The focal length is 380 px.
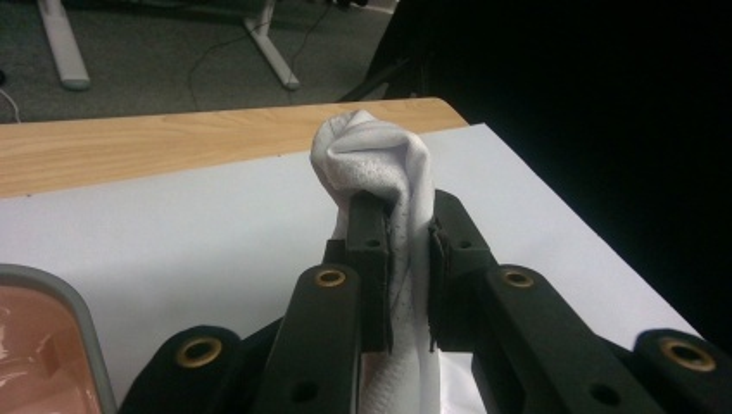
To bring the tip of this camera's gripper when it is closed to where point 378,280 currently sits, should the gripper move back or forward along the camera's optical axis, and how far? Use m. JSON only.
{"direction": "back", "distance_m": 0.035}

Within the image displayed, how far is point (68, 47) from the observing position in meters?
1.18

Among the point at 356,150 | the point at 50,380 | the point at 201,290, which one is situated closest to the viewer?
the point at 356,150

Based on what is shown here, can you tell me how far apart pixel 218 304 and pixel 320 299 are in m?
0.23

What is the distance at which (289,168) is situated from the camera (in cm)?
38.2

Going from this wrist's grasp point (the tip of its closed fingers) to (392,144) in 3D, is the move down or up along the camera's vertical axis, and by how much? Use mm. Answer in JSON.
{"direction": "up", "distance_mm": 24}

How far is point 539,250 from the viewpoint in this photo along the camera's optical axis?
18.24 inches

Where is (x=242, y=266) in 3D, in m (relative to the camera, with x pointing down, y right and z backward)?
(0.046, -0.096, -0.291)

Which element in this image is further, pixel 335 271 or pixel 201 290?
pixel 201 290

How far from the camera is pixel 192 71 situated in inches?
55.28

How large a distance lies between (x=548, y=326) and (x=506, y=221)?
44.6 centimetres

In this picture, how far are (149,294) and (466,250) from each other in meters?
0.24

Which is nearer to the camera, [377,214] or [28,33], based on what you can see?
[377,214]

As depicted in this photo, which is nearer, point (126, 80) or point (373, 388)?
point (373, 388)

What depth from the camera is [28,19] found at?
1233mm

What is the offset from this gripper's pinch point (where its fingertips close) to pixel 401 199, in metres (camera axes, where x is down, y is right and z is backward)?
(-0.010, 0.000, 0.017)

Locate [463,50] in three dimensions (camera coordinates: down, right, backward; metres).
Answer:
(-0.537, 0.333, -1.276)

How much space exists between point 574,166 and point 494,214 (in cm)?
59.5

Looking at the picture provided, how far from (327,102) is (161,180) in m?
1.39

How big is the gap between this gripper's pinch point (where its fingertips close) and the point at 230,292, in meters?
0.20

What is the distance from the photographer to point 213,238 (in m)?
0.30

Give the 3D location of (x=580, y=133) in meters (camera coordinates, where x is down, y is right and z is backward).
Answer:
(-0.183, 0.531, -0.921)

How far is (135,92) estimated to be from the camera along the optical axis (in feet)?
4.02

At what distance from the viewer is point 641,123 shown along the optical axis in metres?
0.81

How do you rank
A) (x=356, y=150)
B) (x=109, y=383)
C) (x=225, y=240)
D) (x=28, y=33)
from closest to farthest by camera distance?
(x=356, y=150) < (x=109, y=383) < (x=225, y=240) < (x=28, y=33)

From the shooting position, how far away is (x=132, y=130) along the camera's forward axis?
35.8 centimetres

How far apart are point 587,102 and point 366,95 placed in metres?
0.90
